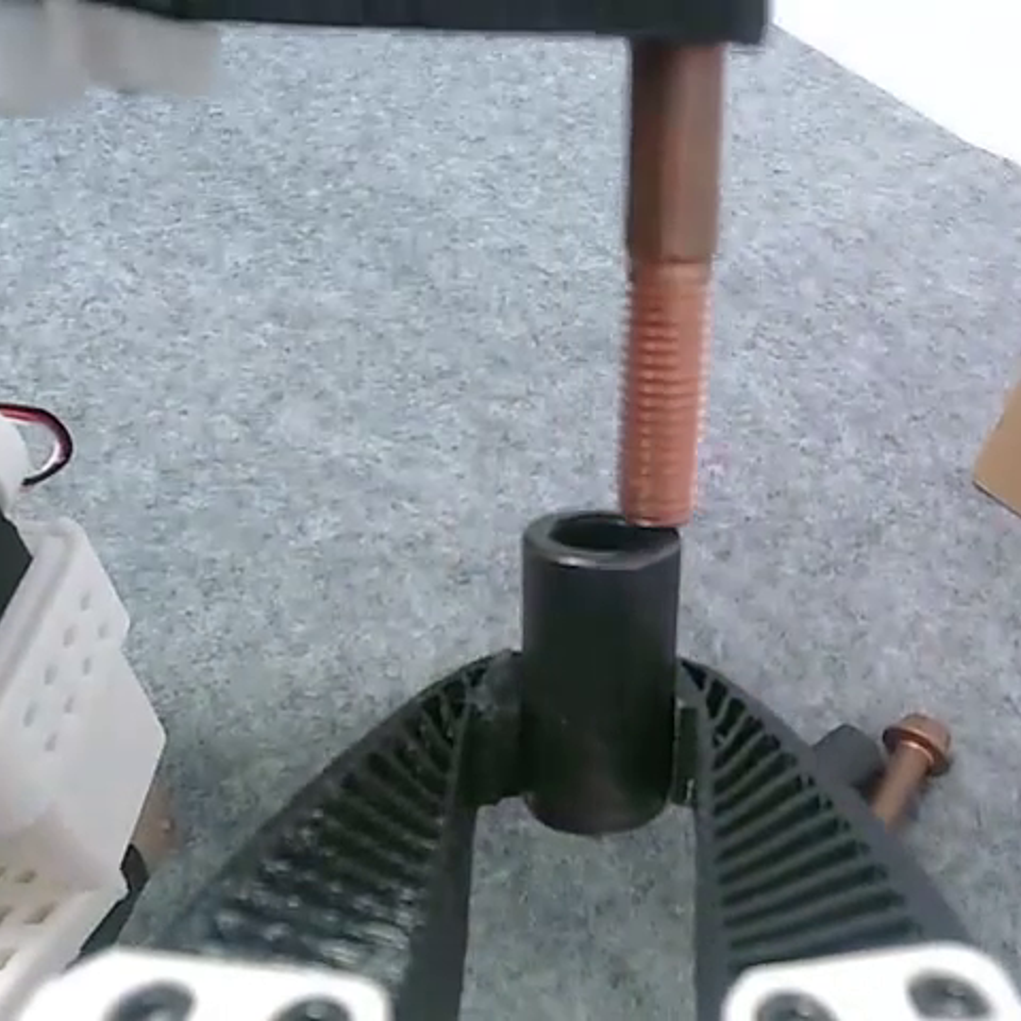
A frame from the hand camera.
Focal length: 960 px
Question: how long is the bolt actually, not in the image
Use inches.
Answer: 2.2 inches

Question: Distance of the black sleeve from the lens (inches)?
Answer: 4.5 inches

Question: If you measured straight from the bolt at x=666, y=320 to the black sleeve at x=600, y=660 with a ruler, what would you get (inches)?
Answer: 1.6 inches

